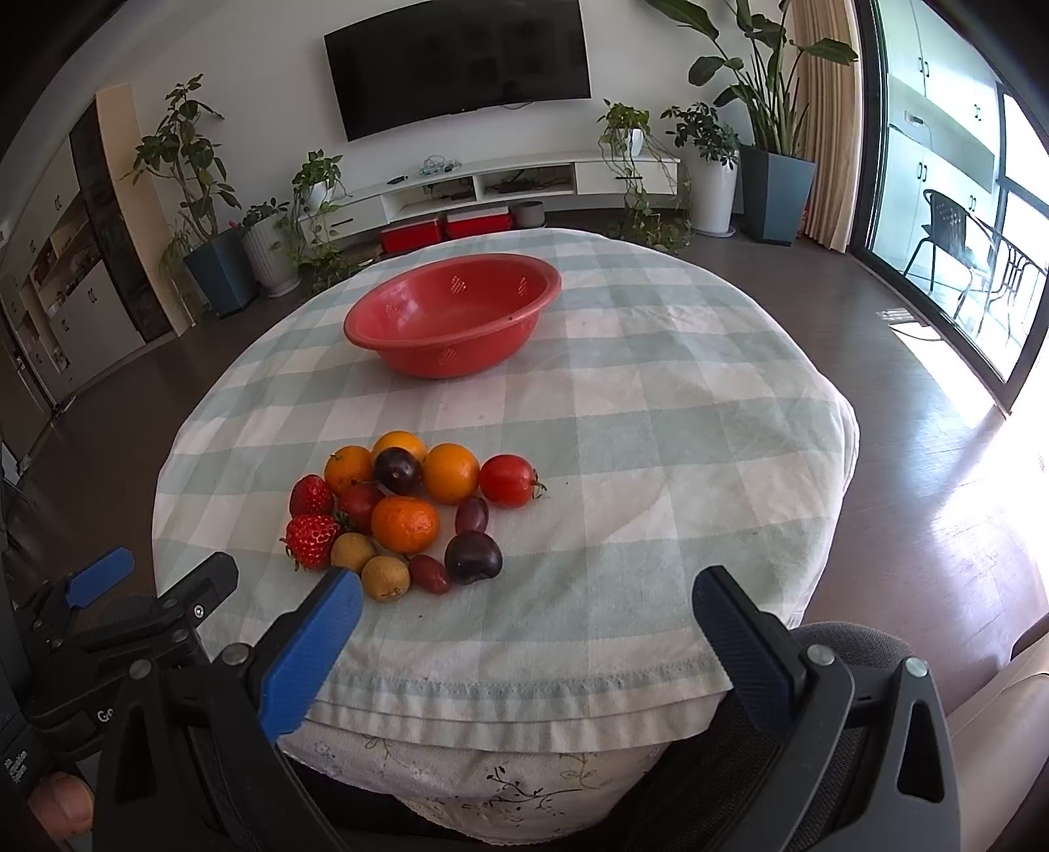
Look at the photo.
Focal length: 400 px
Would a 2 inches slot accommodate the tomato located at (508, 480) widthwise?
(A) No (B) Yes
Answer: (B)
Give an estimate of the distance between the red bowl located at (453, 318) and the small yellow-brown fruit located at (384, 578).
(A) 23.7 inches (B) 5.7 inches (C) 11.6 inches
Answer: (C)
